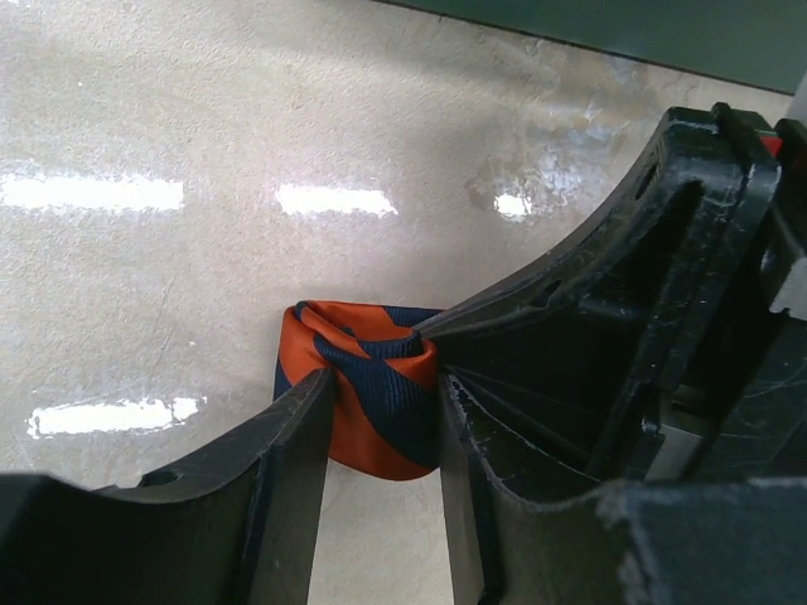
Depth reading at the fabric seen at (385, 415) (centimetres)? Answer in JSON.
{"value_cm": 14.2}
